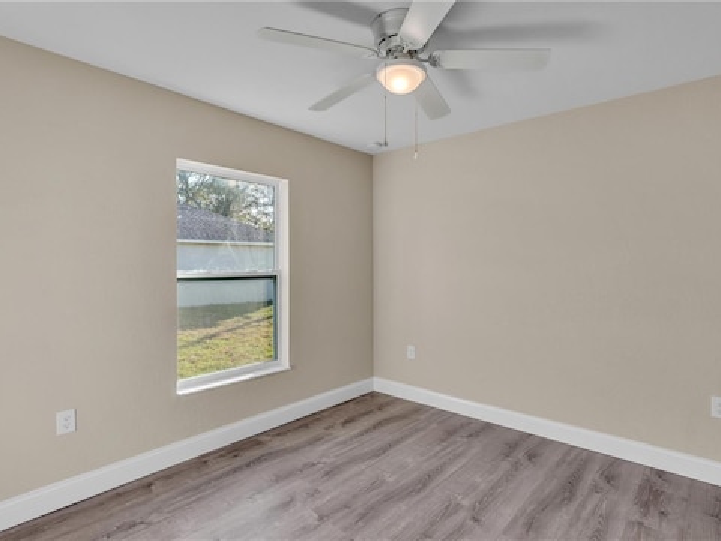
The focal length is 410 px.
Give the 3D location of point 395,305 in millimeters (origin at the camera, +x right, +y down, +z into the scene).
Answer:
(349, 341, 3988)

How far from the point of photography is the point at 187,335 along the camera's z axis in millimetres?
2905

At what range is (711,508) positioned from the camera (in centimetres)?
210

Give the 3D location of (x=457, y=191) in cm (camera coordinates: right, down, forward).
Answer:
(84, -68, 350)

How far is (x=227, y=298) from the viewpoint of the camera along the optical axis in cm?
316

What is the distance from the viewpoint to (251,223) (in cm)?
332

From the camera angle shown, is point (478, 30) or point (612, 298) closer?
point (478, 30)

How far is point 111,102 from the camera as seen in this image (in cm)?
245

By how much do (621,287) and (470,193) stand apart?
134cm

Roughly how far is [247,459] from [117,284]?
1380 millimetres

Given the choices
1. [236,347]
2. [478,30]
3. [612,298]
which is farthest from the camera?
[236,347]

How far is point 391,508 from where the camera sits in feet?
7.27

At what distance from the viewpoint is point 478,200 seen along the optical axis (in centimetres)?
337

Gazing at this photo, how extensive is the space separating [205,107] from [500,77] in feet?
6.37

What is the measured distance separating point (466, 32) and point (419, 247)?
6.81 feet

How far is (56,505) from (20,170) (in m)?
1.74

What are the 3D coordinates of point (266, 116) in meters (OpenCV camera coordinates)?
(-0.69, -1.15, 3.12)

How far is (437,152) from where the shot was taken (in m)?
3.62

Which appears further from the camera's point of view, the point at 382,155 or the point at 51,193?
the point at 382,155

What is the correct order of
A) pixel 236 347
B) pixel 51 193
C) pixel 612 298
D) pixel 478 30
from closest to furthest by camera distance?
pixel 478 30
pixel 51 193
pixel 612 298
pixel 236 347

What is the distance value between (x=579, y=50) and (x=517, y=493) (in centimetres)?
242

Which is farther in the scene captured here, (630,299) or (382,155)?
(382,155)

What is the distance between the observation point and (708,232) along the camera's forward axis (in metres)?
2.34
